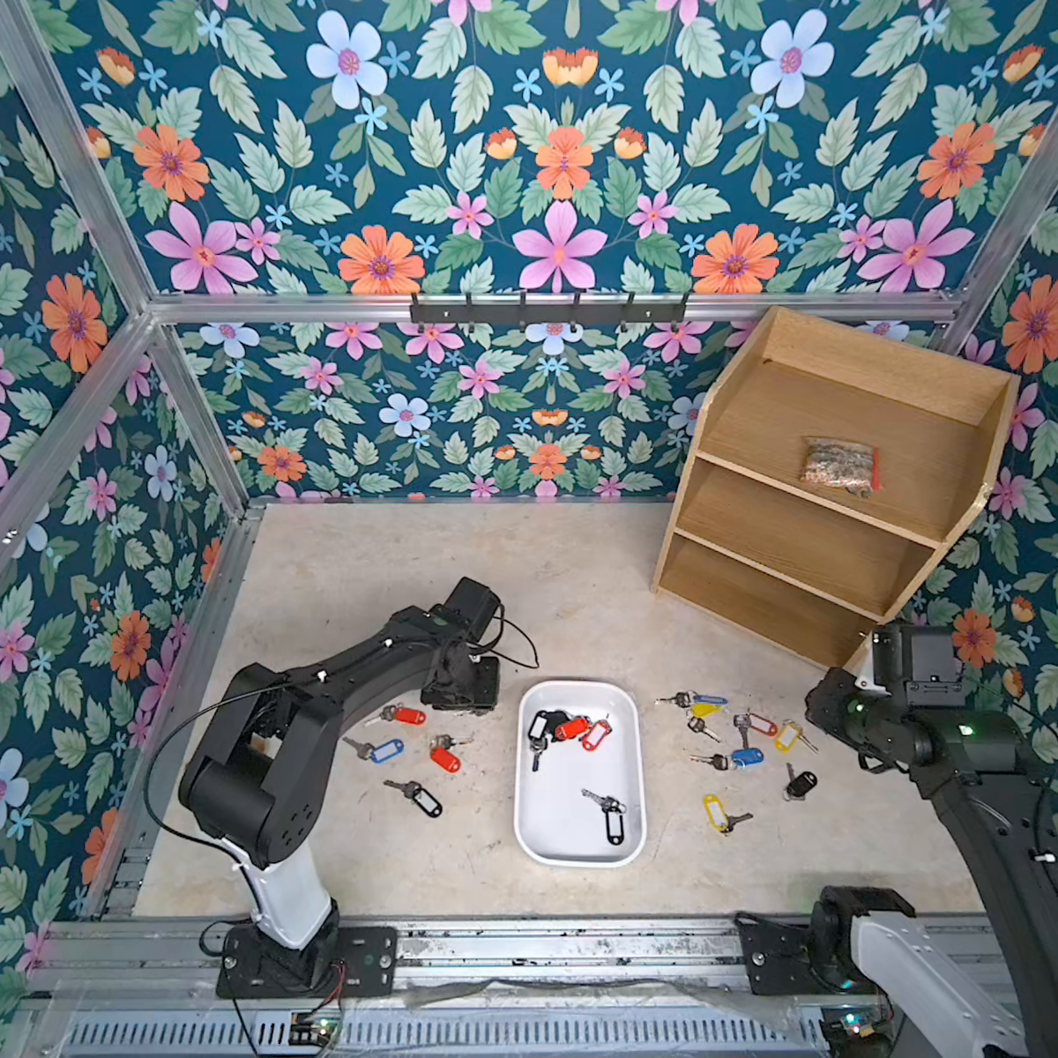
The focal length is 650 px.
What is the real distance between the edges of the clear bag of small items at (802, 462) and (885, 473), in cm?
9.7
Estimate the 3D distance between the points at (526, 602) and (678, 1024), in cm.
61.7
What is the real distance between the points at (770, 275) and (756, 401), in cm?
19.0
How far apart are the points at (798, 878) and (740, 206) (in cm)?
87.0
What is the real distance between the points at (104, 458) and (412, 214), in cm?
53.9
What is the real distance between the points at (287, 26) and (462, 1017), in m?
1.11
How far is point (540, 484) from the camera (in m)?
1.24
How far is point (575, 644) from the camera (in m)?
1.04
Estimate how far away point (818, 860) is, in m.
0.83
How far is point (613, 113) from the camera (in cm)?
76.8
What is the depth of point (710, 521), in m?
0.97
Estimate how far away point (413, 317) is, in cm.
94.0
